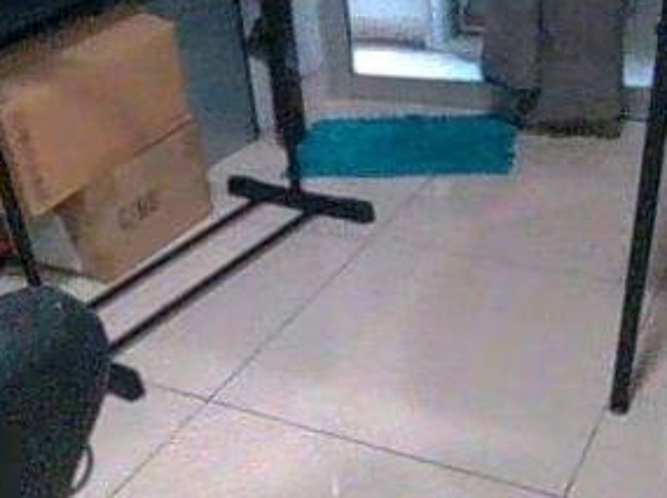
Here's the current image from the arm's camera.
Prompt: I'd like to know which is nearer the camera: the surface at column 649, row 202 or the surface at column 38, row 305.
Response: surface at column 38, row 305

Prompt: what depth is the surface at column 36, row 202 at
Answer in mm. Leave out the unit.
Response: 1553

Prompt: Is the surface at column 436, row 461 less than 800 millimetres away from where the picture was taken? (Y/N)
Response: N

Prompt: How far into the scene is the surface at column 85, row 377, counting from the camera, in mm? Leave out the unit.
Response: 93

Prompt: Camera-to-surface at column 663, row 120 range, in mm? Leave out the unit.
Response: 1090

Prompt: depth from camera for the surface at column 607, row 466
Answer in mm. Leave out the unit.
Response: 1217

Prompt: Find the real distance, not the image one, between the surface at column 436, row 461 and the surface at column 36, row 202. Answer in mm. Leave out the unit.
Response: 774

